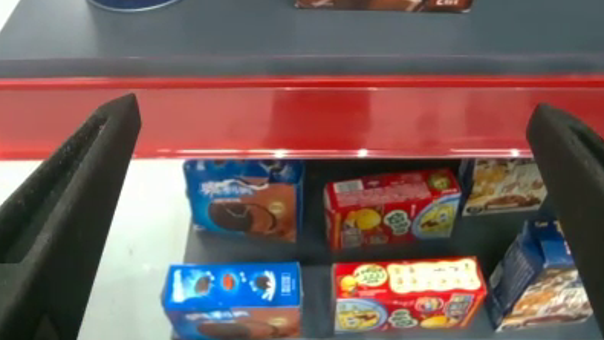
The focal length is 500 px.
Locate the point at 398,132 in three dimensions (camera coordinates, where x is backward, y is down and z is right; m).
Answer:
(-0.232, -0.018, 0.045)

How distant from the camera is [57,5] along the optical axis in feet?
0.808

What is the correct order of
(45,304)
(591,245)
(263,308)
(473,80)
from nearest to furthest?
(45,304)
(591,245)
(473,80)
(263,308)

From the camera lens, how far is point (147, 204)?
1.227 meters

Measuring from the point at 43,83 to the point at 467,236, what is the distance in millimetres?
496

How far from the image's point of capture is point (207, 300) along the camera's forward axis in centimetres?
46.5

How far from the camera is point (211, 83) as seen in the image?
0.221 m

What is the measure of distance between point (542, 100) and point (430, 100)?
0.051m

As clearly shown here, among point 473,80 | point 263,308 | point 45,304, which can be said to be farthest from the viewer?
point 263,308

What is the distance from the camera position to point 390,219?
1.795ft

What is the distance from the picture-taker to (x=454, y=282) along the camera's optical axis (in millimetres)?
476

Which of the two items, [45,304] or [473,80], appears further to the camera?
[473,80]

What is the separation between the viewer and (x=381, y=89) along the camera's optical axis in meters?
0.221

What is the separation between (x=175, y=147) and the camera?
236 mm

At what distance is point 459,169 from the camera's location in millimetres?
595

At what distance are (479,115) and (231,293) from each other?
1.029ft

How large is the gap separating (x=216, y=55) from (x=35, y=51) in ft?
0.278

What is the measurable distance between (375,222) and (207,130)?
1.142ft

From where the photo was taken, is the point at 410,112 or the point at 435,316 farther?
the point at 435,316

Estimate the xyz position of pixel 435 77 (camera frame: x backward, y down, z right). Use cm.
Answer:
(-22.1, -4.1, 5.9)

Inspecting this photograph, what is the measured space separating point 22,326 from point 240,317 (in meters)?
0.418

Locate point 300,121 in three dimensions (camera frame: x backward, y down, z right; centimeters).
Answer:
(-22.9, -2.2, -0.1)

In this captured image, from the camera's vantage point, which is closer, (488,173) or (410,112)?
(410,112)
